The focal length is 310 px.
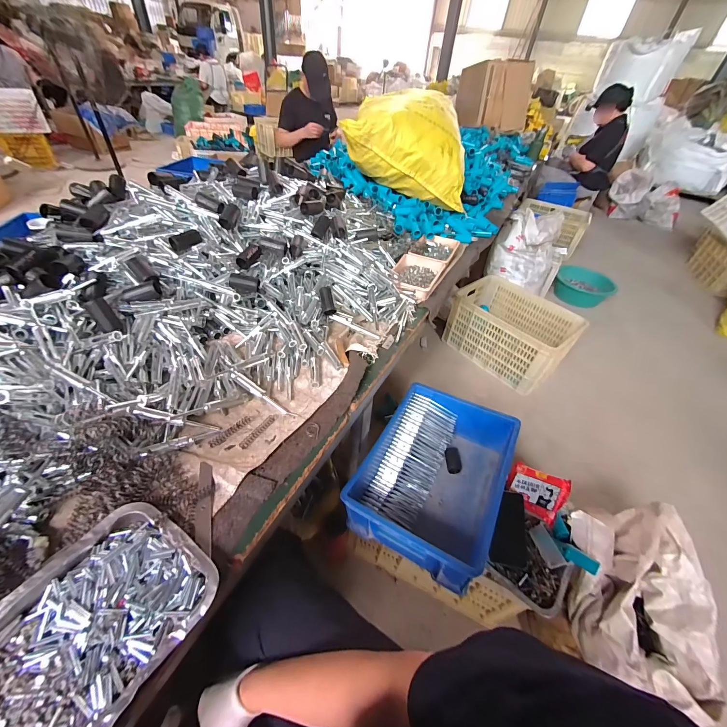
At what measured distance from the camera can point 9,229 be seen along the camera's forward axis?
158.3cm

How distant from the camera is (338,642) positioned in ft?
1.62

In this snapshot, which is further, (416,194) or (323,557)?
(416,194)

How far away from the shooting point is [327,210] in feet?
3.12

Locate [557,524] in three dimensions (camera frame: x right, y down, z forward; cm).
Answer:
(46.5, 38.5, 75.0)

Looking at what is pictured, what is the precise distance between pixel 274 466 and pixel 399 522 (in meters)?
0.40

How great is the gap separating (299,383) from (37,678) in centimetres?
47.7

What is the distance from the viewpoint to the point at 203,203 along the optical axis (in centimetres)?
81.1

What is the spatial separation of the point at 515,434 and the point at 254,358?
66.2 centimetres

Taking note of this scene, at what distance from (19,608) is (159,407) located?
0.955 ft

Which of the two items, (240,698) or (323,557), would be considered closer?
(240,698)

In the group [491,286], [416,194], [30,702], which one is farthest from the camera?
[491,286]

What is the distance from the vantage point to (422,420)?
2.875 feet

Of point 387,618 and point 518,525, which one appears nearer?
point 518,525

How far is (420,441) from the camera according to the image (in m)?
0.86

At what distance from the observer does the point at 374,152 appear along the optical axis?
3.973 ft

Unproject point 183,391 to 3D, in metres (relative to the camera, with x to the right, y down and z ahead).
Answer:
(-0.327, 0.051, 0.571)

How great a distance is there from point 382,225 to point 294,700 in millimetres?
1184

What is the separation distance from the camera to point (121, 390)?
53.1 cm

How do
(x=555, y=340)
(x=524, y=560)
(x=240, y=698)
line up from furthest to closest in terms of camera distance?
(x=555, y=340) → (x=524, y=560) → (x=240, y=698)

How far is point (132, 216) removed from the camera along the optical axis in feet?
2.32

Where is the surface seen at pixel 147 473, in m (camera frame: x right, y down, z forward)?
(-0.319, 0.163, 0.463)

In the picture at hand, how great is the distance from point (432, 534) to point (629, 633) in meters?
0.42
